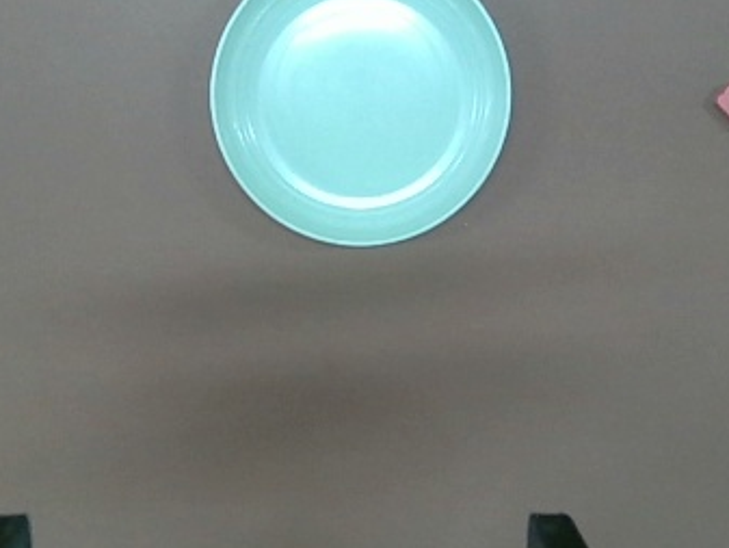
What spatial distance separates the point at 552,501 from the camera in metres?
0.64

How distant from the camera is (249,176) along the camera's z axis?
554 millimetres

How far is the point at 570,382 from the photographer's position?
2.029ft

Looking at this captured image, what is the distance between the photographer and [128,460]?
62.1cm

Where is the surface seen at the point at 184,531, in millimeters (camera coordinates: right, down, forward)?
(-135, 191, 635)

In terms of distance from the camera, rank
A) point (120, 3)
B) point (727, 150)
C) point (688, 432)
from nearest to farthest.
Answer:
point (120, 3) < point (727, 150) < point (688, 432)

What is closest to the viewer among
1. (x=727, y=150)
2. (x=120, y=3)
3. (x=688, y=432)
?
(x=120, y=3)

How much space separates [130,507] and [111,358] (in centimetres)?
11.6

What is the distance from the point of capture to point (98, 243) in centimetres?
58.4

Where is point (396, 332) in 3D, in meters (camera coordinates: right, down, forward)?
(0.022, 0.041, 0.605)

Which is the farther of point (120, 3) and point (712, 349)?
point (712, 349)

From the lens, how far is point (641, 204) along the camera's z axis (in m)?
0.59

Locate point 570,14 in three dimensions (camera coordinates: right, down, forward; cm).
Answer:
(13.8, -17.6, 55.9)

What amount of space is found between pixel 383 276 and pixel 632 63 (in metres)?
0.22

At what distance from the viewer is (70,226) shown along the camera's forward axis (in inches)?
22.85

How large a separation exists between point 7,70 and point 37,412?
0.25m

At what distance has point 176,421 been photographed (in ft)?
2.02

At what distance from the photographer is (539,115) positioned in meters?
0.57

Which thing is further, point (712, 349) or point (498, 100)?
point (712, 349)

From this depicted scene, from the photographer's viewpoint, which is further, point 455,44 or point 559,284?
point 559,284

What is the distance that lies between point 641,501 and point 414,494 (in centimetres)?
16.9

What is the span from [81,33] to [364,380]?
31.2 centimetres

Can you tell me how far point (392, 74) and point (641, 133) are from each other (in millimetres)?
177
